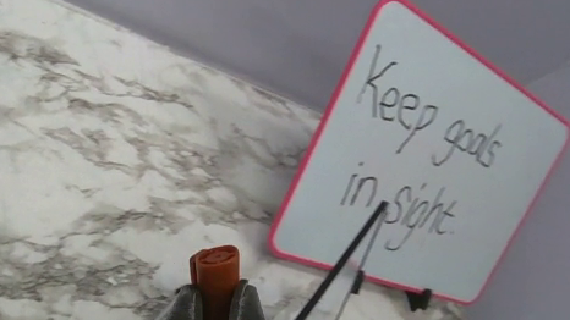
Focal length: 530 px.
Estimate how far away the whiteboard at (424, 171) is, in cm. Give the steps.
Physical size ≈ 29.5 cm
Edge pixels: (373, 280), (479, 57)
Size in the image = sqrt((479 - 373)^2 + (280 - 57)^2) = 247 px
Depth = focal length * physical size / size in the image = 530 * 29.5 / 247 = 63.3 cm
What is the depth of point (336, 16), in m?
0.663
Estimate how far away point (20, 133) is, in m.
0.461
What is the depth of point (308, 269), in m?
0.650
